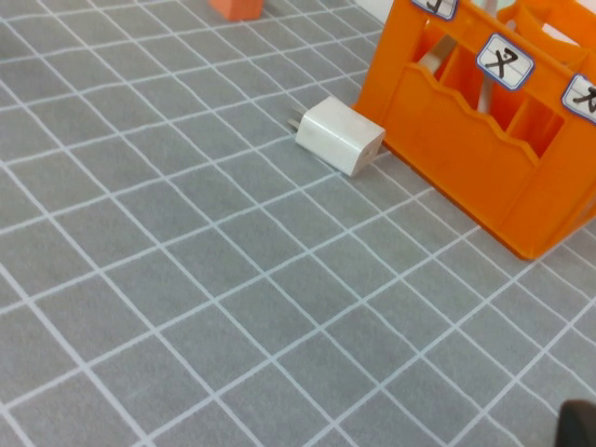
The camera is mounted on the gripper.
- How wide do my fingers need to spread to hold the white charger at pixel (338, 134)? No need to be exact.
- I'd say 4 cm.
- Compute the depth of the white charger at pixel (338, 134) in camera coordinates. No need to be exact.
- About 47 cm.
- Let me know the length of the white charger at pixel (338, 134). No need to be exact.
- 6 cm end to end.
